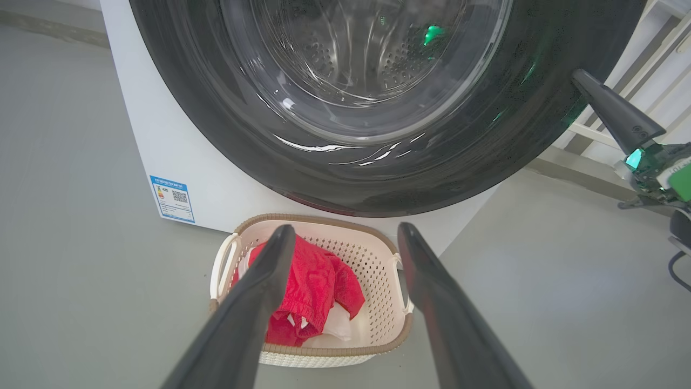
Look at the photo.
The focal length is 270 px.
Which object lies further away from the lens, the door at 377,178 or the washing machine at 177,162? Use a full sentence.
Of the pair the door at 377,178 and the washing machine at 177,162, the one farther out is the washing machine.
Would the spot at pixel 231,54 be more than 69 centimeters from the camera in this shot?
no
Less than 70 centimeters between the lens and the spot at pixel 288,194?
yes
